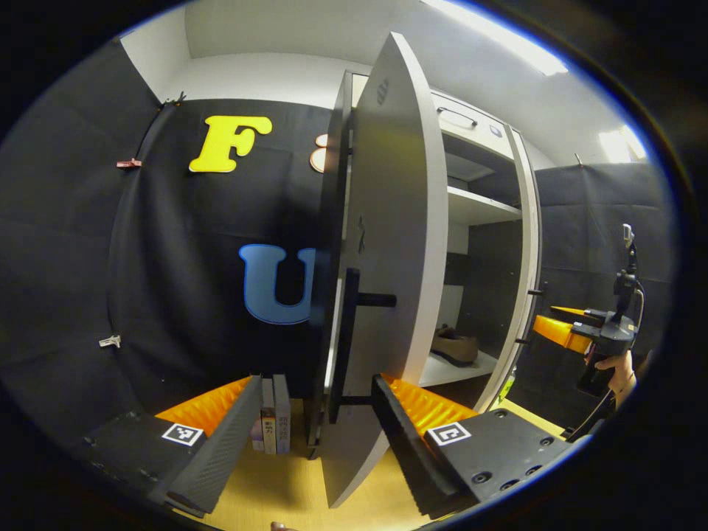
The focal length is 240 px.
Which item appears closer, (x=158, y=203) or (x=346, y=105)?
(x=346, y=105)

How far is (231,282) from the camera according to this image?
2.554ft

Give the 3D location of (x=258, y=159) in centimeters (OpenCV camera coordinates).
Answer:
(-36.0, -48.2, 79.0)

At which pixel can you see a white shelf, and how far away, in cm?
(461, 366), 49.6 cm

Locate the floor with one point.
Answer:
(281, 487)

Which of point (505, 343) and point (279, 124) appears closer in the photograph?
point (505, 343)

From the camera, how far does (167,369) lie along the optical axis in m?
0.625

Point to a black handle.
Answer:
(346, 339)

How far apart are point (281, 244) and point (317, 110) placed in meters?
0.753

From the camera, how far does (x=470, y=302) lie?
70.7 centimetres

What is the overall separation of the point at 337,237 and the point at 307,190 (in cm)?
58.5

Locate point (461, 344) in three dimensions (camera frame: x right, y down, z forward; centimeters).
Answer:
(27.0, 21.4, 50.7)

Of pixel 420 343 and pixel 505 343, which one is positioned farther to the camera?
pixel 505 343

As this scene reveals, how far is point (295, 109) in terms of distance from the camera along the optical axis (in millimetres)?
835

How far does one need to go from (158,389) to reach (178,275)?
1.913 feet

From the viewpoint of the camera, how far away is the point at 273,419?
41.3 cm

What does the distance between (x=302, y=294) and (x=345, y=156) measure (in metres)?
0.643

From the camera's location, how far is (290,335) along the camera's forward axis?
87.8cm

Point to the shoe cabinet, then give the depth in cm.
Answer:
(513,220), 54.7 cm

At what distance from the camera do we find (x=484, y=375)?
54.9 cm

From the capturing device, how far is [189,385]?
0.673 metres
